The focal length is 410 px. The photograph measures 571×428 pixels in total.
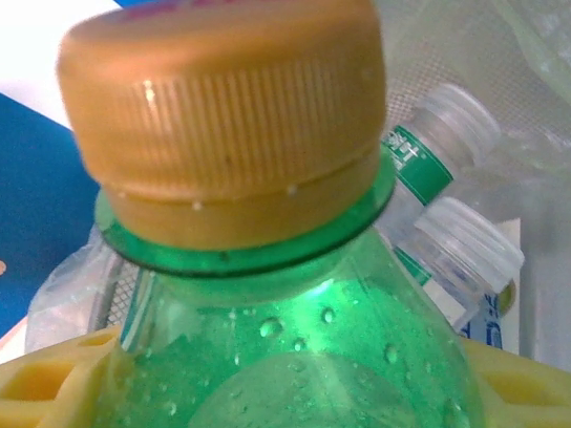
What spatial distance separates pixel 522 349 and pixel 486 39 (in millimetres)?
144

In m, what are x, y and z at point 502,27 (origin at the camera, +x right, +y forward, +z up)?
(0.082, 0.153, 0.070)

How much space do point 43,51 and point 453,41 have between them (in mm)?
303

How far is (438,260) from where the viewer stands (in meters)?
0.16

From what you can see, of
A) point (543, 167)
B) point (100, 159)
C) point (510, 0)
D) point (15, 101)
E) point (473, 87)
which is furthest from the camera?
point (15, 101)

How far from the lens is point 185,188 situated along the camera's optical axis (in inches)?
2.05

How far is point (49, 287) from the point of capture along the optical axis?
19.2 centimetres

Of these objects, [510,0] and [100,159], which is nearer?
[100,159]

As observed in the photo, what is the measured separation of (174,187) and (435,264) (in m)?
0.14

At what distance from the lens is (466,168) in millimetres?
187

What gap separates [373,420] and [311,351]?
1.3cm

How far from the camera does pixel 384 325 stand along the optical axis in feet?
0.21

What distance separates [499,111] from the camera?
19.7cm

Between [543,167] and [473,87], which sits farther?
[543,167]

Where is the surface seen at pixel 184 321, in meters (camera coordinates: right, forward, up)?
(-0.015, 0.063, -0.016)

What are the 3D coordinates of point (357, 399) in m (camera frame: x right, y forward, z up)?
(0.011, 0.061, -0.027)

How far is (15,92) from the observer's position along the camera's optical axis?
33.0 cm

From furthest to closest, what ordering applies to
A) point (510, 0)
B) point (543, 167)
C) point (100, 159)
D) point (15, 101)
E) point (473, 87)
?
point (15, 101) → point (543, 167) → point (473, 87) → point (510, 0) → point (100, 159)

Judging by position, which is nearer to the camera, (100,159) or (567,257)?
(100,159)

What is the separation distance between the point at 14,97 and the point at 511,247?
0.37 metres

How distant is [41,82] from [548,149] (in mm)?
364

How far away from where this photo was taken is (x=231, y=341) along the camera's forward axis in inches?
2.42

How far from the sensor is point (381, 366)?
0.06 meters
